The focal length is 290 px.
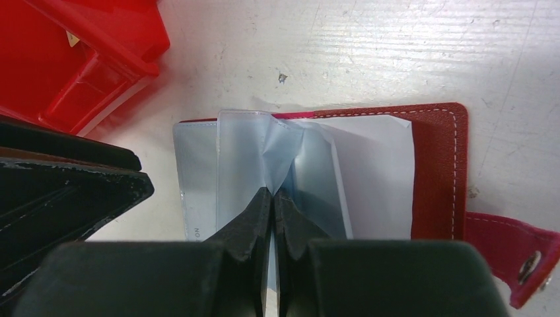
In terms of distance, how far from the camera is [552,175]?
0.303 ft

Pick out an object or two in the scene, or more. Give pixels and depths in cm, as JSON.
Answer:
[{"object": "sleeve", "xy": [244, 152], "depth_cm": 16.1}]

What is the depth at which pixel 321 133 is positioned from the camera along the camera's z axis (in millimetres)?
137

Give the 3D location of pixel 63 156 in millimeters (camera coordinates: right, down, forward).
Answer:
(-106, -1, 141)

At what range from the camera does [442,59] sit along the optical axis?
0.103 m

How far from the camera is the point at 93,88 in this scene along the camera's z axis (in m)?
0.171

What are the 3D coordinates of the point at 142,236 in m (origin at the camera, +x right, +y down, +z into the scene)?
(-0.121, 0.070, 0.254)

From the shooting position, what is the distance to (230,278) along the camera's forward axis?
0.128 ft

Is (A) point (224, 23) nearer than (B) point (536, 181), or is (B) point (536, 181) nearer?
(B) point (536, 181)

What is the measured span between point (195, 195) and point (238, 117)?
0.061 m

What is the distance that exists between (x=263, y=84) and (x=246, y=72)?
0.012 metres

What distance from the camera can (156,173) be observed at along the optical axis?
0.221m

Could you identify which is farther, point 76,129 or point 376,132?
point 76,129

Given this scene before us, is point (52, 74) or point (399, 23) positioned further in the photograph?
point (52, 74)

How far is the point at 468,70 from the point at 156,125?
0.190 meters

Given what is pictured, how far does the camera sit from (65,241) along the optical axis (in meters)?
0.127

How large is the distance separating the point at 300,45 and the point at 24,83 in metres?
0.200

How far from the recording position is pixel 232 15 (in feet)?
0.497
